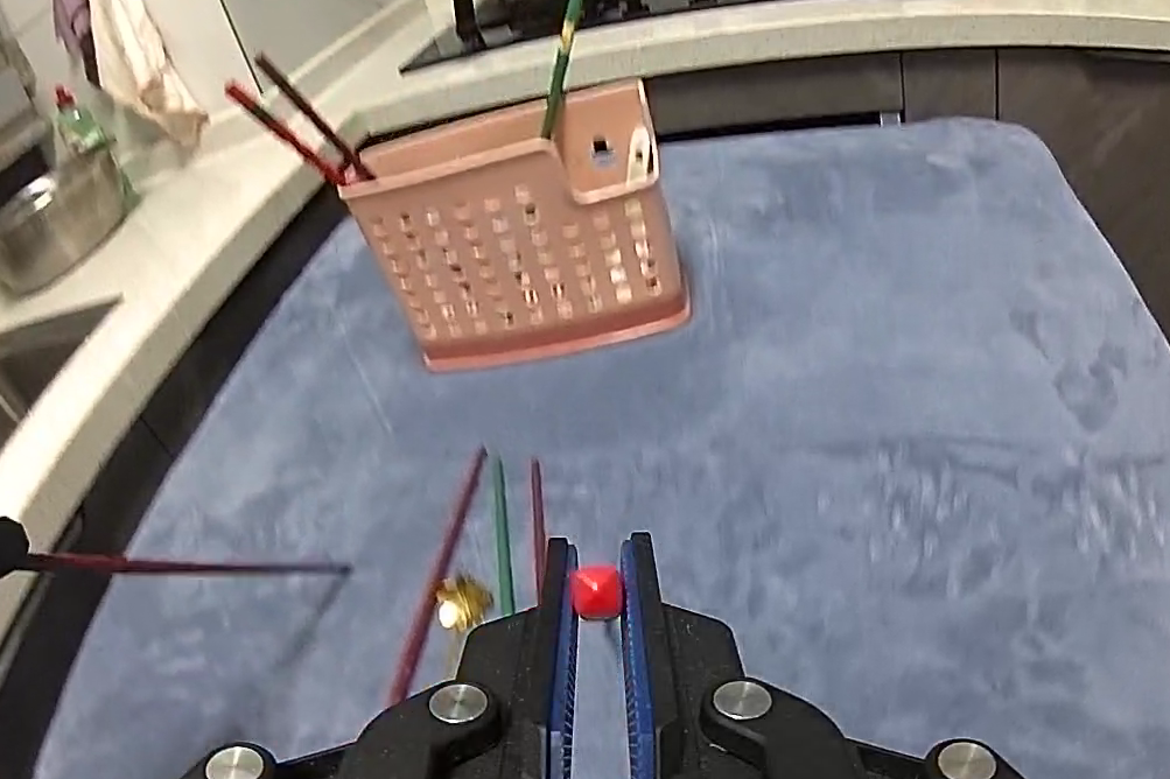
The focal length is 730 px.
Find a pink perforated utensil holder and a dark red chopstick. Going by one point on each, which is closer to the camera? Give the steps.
Pink perforated utensil holder: at (516, 244), depth ≈ 41.7 cm
Dark red chopstick: at (277, 128), depth ≈ 36.4 cm
Comparison: 36.4 < 41.7
Answer: dark red chopstick
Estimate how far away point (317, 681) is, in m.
0.335
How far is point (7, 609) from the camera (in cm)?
37.4
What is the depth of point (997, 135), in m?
0.541
